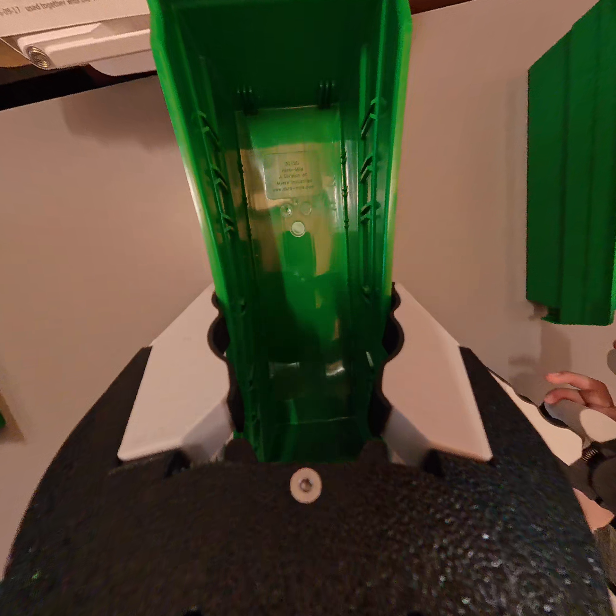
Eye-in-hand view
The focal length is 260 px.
The surface at (4, 562) sits deeper in the scene than the surface at (401, 200), by 6.9 cm.
The camera is separated from the surface at (610, 489) by 21.2 cm.
Relative to the camera, the surface at (570, 60) sits at a depth of 24.0 cm.
Seen from the camera, the surface at (140, 388) lies at a depth of 7.3 cm.
